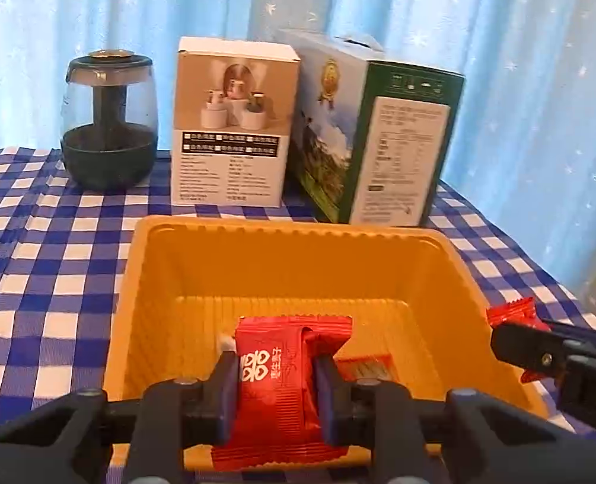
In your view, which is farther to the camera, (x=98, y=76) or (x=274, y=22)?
(x=274, y=22)

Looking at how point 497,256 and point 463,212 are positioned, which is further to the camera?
point 463,212

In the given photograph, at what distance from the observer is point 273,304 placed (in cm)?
38.7

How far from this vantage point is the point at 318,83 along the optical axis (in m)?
0.50

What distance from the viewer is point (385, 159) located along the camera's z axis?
18.23 inches

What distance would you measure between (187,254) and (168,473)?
30.7cm

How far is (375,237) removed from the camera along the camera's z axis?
1.267 feet

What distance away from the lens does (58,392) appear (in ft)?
0.88

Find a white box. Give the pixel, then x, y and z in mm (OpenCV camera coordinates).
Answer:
(231, 119), at (-74, -138, 479)

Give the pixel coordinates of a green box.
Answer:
(374, 138)

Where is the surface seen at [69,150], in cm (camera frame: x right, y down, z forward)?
(-27.7, -11.3, 48.0)

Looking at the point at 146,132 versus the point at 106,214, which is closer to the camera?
the point at 106,214

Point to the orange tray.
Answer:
[290, 228]

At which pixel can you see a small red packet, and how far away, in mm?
[369,365], 314 mm

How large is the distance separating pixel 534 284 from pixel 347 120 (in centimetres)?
29.9

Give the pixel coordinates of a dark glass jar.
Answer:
(108, 119)

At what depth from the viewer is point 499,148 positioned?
2.689 ft

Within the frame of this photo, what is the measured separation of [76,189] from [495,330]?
50.3 centimetres

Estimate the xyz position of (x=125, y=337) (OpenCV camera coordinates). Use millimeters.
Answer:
(-103, 57, 246)

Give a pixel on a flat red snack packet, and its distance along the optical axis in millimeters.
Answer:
(281,382), 132 millimeters

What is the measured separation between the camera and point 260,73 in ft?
1.50

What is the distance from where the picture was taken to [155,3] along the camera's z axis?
0.66m

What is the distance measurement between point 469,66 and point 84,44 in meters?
0.73
